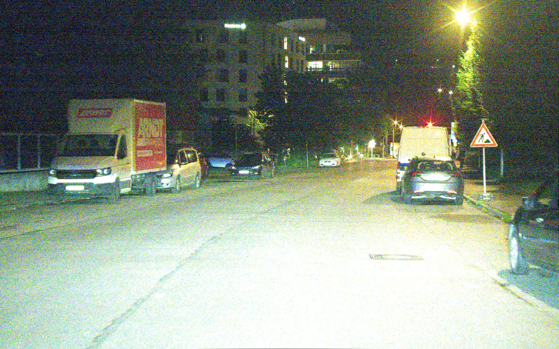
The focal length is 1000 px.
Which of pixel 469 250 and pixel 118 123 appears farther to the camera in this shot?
pixel 118 123

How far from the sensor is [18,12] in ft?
130

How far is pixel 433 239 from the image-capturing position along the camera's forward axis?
18.1 m

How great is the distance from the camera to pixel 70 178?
2909cm

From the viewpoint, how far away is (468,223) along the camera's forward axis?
22.5m

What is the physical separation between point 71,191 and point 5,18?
1273 centimetres

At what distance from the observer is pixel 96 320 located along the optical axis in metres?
9.34

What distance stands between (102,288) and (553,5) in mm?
29622

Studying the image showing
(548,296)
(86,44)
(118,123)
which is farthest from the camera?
(86,44)

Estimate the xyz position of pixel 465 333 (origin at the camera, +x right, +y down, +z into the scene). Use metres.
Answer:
(1.64, 1.41, 8.72)

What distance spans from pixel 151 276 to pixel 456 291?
150 inches

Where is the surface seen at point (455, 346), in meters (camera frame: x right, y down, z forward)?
(1.46, 1.43, 8.17)

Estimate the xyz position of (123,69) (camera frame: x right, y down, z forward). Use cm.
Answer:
(-576, -377, 3736)

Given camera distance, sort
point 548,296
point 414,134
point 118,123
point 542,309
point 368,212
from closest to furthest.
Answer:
point 542,309 → point 548,296 → point 368,212 → point 118,123 → point 414,134

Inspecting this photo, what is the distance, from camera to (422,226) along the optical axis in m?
21.2

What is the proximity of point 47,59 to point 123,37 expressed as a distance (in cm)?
556

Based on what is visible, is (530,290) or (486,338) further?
(530,290)

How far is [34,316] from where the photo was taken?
9.47m

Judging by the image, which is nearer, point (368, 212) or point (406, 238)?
point (406, 238)

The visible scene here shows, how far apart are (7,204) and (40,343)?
19.5 metres

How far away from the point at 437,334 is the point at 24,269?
21.8 ft

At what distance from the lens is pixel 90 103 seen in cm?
3133

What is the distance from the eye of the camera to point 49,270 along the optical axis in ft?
43.1
